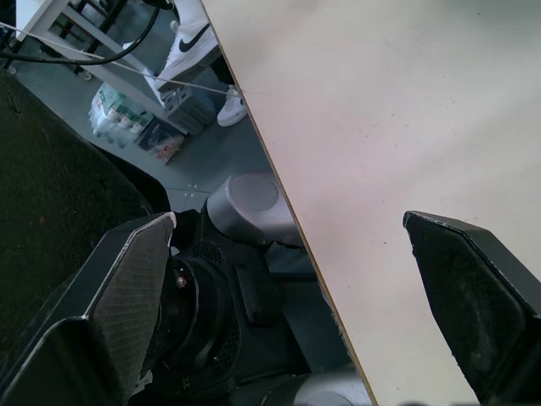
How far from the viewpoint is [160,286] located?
92 mm

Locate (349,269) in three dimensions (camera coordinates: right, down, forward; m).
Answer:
(0.044, 0.037, 0.185)

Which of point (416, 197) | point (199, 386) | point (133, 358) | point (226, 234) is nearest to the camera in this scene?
point (133, 358)

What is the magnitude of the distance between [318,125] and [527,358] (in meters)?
0.19

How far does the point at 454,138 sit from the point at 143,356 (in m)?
0.18

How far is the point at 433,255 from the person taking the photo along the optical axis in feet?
0.29

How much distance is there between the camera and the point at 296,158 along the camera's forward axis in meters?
0.23

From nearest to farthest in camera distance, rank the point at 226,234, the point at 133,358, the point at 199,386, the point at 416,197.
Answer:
the point at 133,358 < the point at 416,197 < the point at 199,386 < the point at 226,234

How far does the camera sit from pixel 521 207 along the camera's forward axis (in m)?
0.15

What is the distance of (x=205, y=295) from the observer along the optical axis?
268 mm

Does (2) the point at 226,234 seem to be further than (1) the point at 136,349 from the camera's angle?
Yes

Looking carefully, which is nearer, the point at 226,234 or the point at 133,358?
the point at 133,358

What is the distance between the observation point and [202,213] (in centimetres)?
39.2

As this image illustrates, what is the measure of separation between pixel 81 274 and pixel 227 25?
0.35 meters

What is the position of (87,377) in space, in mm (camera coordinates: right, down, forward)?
(-34, 32, 61)

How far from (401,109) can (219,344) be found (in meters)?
0.22

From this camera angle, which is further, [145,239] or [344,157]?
[344,157]

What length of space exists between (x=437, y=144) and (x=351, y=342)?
0.12 meters

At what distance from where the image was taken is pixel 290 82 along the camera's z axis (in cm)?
26.6

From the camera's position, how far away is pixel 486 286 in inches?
2.63

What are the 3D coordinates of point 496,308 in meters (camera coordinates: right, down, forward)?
(0.044, 0.021, 0.064)

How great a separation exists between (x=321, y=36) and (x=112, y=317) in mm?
267

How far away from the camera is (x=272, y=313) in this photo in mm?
309
